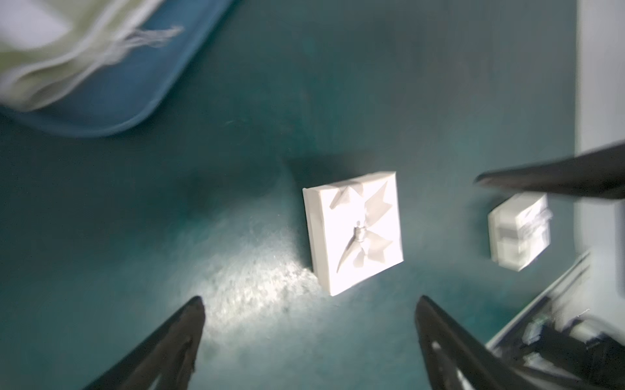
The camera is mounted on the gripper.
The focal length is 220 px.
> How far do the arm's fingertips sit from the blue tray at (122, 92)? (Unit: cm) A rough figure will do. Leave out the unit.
15
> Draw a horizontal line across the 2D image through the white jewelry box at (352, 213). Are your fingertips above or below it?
below
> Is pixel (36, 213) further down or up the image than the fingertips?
up
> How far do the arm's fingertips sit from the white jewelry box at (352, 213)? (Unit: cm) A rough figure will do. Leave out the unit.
8
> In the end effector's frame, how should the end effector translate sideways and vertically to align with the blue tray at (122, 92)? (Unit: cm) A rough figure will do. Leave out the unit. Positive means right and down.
(-11, -8)
